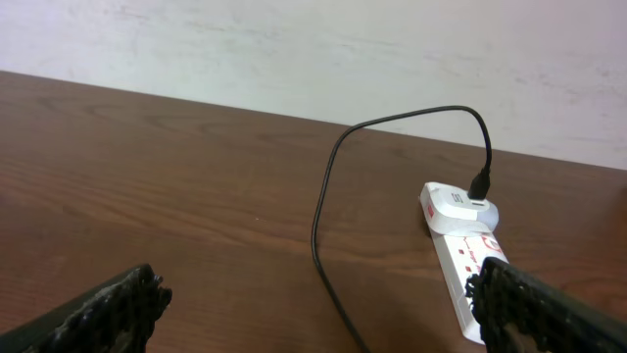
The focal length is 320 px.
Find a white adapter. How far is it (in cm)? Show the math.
Position in the image: (462, 219)
Endpoints: (442, 267), (500, 249)
Apparent span = √((500 - 442)² + (267 - 249)²) = 61 px
True span ≈ 5.8 cm
Distance = focal length · true span / apparent span = 320 · 5.8 / 61 = 30.4 cm
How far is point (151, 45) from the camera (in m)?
0.569
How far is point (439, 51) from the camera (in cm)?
53.4
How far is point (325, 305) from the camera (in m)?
0.272
